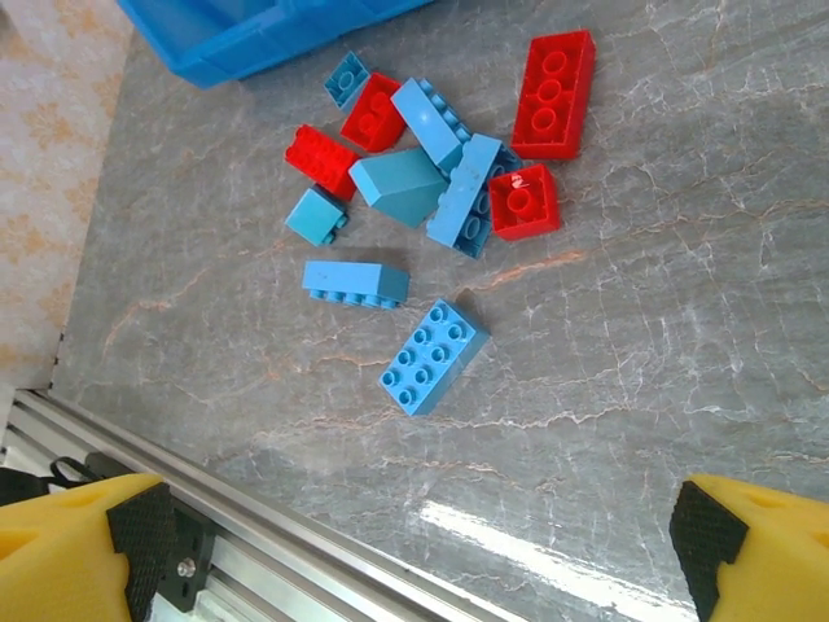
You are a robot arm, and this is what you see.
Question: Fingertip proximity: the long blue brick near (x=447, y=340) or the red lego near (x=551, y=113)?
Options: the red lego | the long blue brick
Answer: the long blue brick

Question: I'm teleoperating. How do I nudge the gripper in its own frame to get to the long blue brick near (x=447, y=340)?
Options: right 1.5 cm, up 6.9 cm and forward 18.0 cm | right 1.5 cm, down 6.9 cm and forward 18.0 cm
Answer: right 1.5 cm, down 6.9 cm and forward 18.0 cm

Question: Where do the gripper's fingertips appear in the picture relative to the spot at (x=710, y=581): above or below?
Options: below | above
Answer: above

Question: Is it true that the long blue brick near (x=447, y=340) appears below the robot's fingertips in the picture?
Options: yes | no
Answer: no

